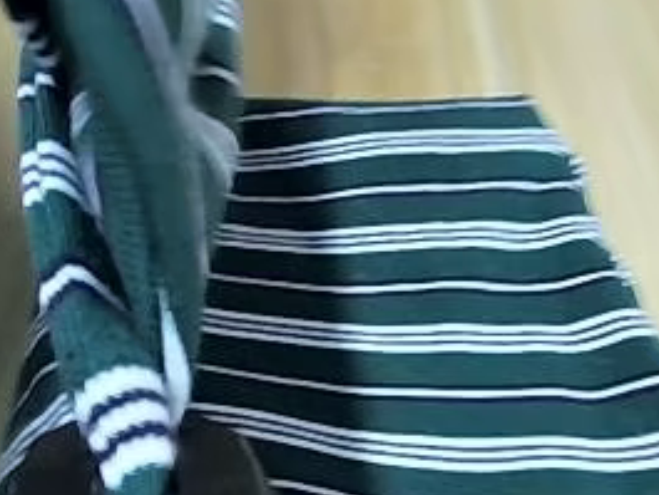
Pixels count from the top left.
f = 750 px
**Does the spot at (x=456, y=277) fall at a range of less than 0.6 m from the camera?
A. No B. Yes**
B. Yes

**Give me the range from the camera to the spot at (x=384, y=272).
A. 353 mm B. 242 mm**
B. 242 mm

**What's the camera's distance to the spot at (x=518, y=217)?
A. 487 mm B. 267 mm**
B. 267 mm

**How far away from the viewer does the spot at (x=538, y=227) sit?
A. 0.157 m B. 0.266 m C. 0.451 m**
B. 0.266 m

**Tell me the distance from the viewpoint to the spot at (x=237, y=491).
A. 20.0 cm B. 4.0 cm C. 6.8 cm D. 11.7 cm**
C. 6.8 cm

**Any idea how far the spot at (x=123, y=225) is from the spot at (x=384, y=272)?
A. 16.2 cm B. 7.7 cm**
A. 16.2 cm

